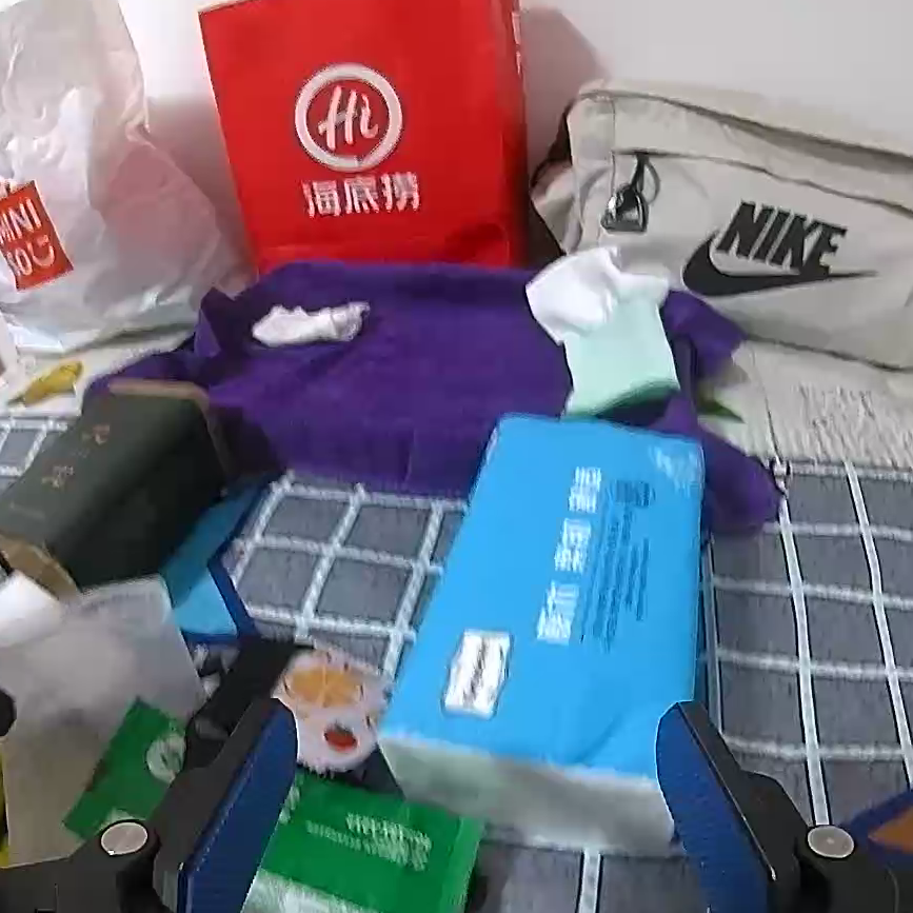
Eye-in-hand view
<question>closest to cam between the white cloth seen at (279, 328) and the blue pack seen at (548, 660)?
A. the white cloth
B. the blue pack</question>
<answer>B</answer>
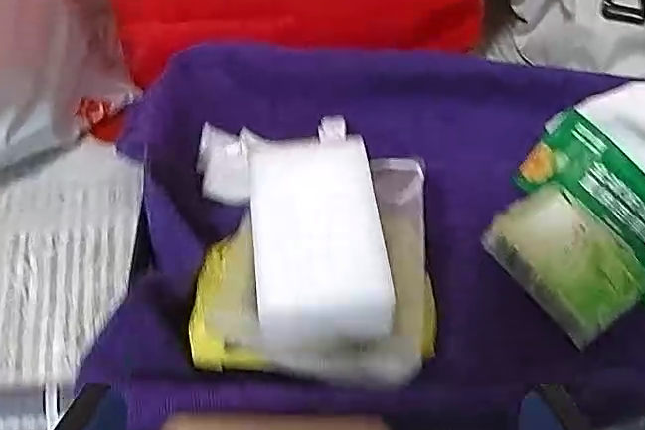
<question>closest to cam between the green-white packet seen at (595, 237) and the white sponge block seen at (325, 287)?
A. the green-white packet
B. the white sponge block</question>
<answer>B</answer>
